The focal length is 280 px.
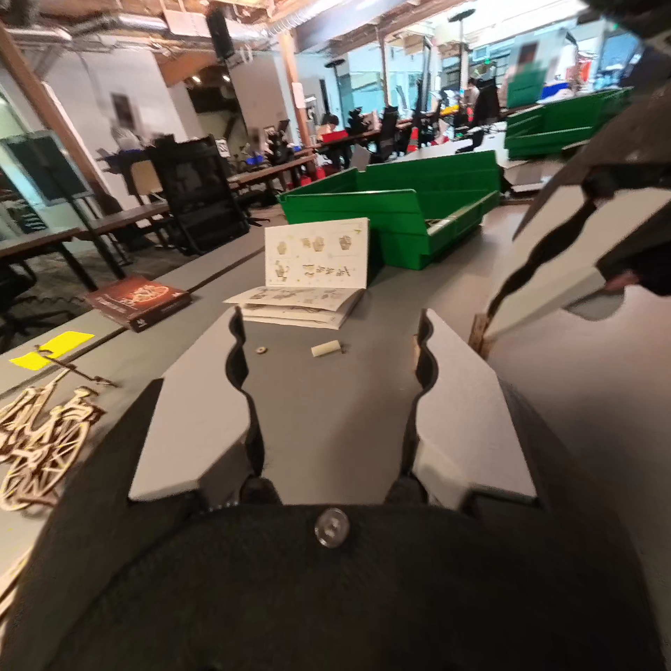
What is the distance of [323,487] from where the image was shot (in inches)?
6.71

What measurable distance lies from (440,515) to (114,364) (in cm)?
40.5

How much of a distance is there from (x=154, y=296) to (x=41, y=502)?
328mm

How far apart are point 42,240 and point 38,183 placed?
0.318 metres

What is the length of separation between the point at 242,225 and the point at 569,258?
234.5cm

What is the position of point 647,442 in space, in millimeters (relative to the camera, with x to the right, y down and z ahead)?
(170, 59, 154)

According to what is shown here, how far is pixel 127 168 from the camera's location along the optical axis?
2.054 m

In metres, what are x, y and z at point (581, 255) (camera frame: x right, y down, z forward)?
(0.127, -0.041, 0.146)

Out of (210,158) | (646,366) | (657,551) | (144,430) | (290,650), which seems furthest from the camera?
(210,158)

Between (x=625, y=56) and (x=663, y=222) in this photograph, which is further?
(x=625, y=56)

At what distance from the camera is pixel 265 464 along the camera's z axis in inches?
7.46

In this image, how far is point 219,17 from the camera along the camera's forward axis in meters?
2.444

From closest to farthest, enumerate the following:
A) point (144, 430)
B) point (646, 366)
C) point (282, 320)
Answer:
point (144, 430)
point (646, 366)
point (282, 320)

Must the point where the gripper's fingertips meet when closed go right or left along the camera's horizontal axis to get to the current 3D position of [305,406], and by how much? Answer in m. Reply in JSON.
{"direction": "left", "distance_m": 0.024}

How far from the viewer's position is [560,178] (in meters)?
0.181

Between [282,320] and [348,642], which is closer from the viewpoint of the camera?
[348,642]

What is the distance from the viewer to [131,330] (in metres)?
0.399

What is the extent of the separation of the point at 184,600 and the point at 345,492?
13.7 centimetres

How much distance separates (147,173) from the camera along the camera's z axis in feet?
7.064

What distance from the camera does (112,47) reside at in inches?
179.15

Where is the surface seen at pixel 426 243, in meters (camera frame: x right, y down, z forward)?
(0.109, -0.110, 0.336)

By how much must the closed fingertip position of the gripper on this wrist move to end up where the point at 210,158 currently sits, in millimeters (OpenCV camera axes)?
(-826, -1160, 1713)

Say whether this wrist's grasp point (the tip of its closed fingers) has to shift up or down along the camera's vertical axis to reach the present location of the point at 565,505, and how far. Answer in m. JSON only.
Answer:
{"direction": "down", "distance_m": 0.050}

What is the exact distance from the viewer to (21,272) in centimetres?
427.4

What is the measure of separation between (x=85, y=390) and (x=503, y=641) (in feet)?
1.016

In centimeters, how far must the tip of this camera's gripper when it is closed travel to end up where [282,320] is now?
19.9
